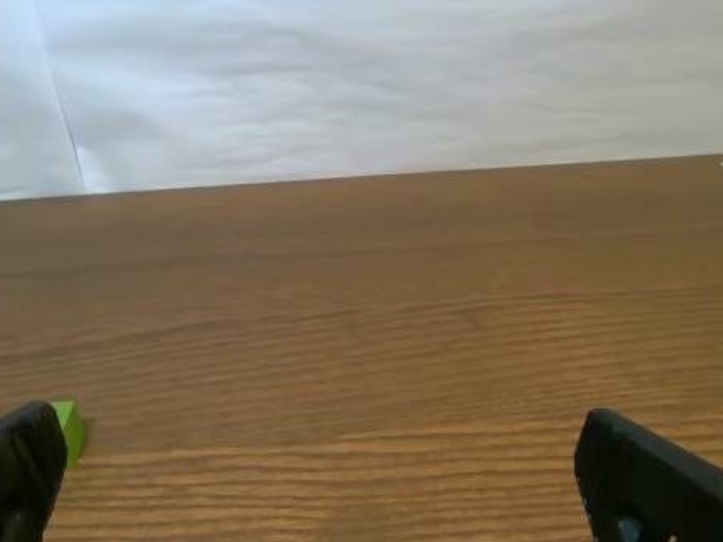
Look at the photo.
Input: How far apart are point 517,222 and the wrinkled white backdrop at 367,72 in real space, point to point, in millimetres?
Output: 222
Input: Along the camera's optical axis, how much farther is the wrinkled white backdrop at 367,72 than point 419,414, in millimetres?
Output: 243
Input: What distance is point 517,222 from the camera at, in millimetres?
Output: 536
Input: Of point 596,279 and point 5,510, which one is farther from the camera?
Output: point 596,279
